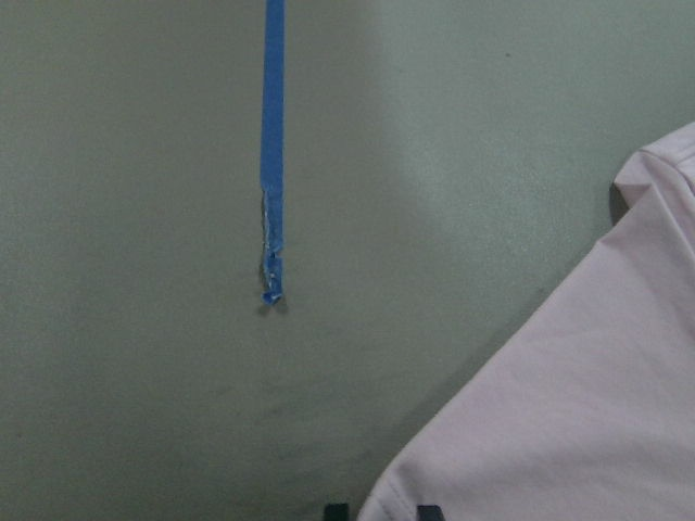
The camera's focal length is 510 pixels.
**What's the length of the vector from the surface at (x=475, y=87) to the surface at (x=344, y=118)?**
It comes to 6.9 centimeters.

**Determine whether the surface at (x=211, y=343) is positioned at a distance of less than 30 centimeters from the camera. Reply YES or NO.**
YES

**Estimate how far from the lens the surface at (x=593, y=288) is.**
Close to 20.0 centimeters.

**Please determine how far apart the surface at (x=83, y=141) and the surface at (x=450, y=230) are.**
I get 16.4 centimeters.

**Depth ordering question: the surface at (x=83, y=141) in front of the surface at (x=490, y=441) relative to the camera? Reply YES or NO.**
NO

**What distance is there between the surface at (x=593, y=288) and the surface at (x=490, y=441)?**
Roughly 7.6 centimeters in a straight line.

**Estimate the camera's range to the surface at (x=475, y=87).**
The depth is 25.0 centimeters.

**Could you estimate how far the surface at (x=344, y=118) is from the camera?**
I'd say 23.5 centimeters.

